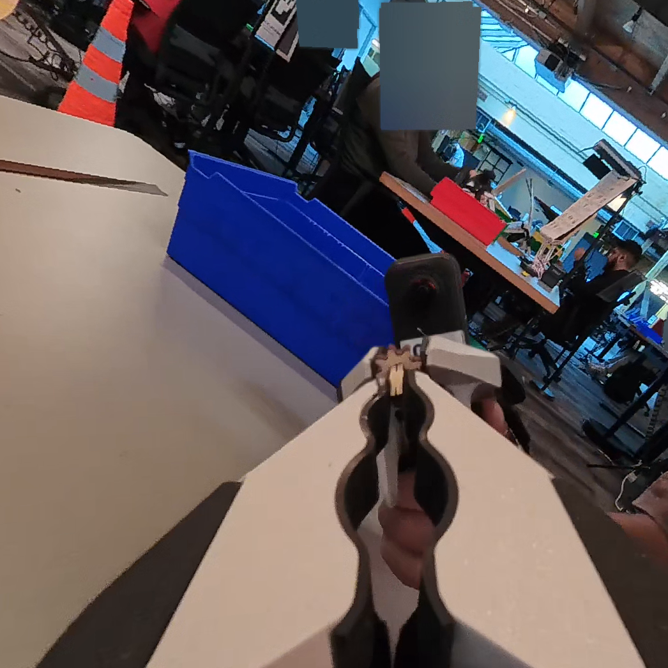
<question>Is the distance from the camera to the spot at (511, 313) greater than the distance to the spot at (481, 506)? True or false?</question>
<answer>True.</answer>
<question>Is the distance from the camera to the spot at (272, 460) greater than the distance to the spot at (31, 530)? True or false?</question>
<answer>False.</answer>
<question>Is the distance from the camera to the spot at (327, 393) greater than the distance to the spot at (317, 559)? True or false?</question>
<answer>True.</answer>
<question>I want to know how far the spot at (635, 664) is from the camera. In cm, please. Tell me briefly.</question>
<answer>Estimated at 5.3 cm.</answer>
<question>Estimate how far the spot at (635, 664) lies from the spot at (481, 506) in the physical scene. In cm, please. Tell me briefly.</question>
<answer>~3.4 cm</answer>
